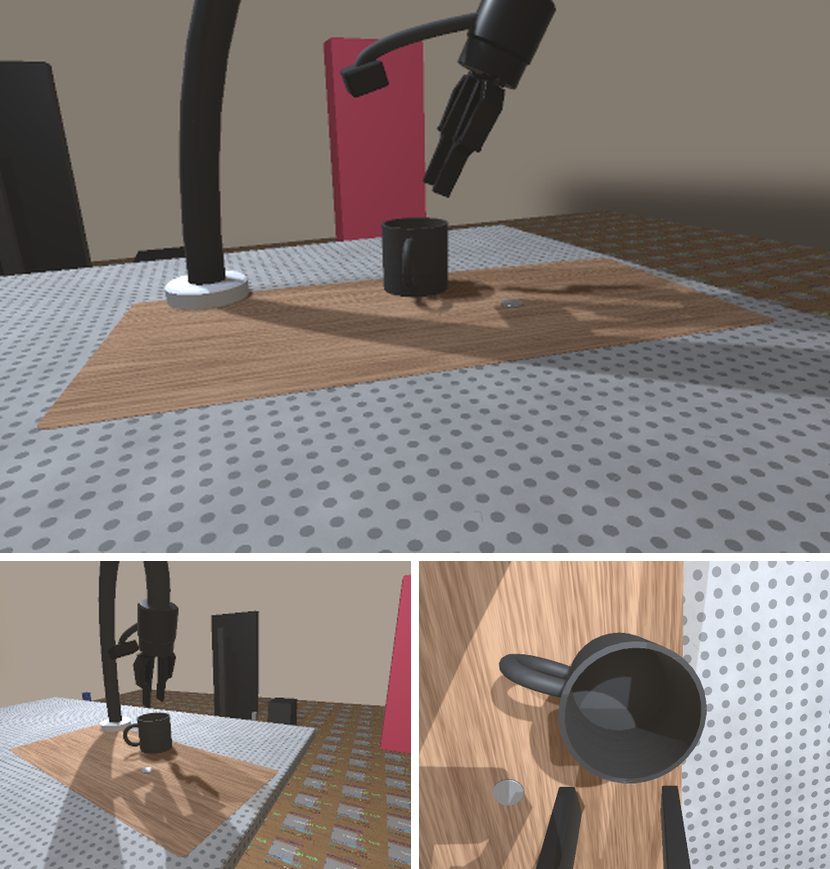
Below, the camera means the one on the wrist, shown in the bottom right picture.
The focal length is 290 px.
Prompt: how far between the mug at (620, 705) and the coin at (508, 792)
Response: Around 11 centimeters, point to point.

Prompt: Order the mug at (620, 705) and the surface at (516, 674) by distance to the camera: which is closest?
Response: Going with the surface at (516, 674).

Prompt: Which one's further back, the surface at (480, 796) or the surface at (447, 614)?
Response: The surface at (480, 796), it's more distant.

